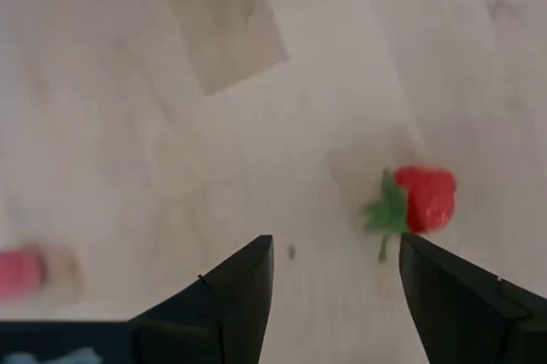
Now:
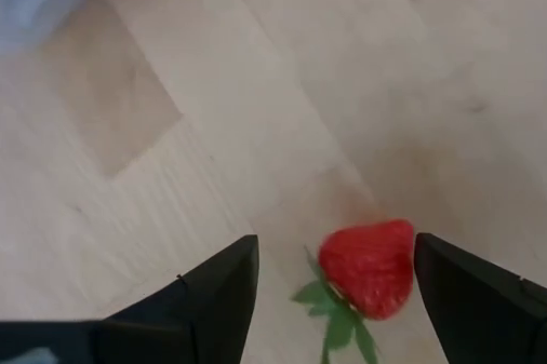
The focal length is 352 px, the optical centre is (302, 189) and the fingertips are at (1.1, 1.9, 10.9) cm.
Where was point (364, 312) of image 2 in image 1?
[419, 225]
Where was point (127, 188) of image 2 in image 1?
[221, 105]
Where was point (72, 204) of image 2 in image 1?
[165, 109]
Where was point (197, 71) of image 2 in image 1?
[309, 25]
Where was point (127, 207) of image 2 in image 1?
[218, 121]
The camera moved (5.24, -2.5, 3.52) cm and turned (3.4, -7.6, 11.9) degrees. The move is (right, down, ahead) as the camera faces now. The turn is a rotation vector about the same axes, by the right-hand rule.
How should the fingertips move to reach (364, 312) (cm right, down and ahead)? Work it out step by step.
Same point in image 1: (419, 225)
Lens distortion: small
Corrected for the turn = (419, 225) rotated by (-3.4, 7.6, -11.9) degrees = (482, 217)
Parallax in x = 482 - 364 = 118 px
Pixels from centre = 482 - 302 = 180 px
Depth = (focal length * move right - pixels from centre * move ahead) / parallax = (352 * 5.24 - 180 * 3.52) / 118 = (1844.48 - 633.6) / 118 = 1210.88 / 118 = 10.3 cm
Right of the camera = (x - centre x) * depth / focal length = (364 - 302) * 10.3 / 352 = 1.8 cm
Down from the camera = (y - centre y) * depth / focal length = (312 - 189) * 10.3 / 352 = 3.6 cm
Offset = (right, down, depth) - fingertips = (1.8, 3.6, 10.3) - (1.1, 1.9, 10.9) = (0.7, 1.7, -0.6) cm
If I closed now, would that point be between the fingertips? maybe
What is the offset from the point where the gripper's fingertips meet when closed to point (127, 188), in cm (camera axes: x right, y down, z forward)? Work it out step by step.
Same point in image 1: (221, 105)
Lens distortion: small
Corrected for the turn = (221, 105) rotated by (-3.4, 7.6, -11.9) degrees = (256, 141)
Parallax in x = 256 - 127 = 129 px
Pixels from centre = 256 - 302 = -46 px
Depth = (focal length * move right - pixels from centre * move ahead) / parallax = (352 * 5.24 - (-46) * 3.52) / 129 = (1844.48 - (-161.92)) / 129 = 2006.4 / 129 = 15.6 cm
Right of the camera = (x - centre x) * depth / focal length = (127 - 302) * 15.6 / 352 = -7.8 cm
Down from the camera = (y - centre y) * depth / focal length = (188 - 189) * 15.6 / 352 = 0.0 cm
Offset = (right, down, depth) - fingertips = (-7.8, 0.0, 15.6) - (1.1, 1.9, 10.9) = (-8.9, -1.9, 4.7) cm
If I closed now, would that point be between the fingertips? no
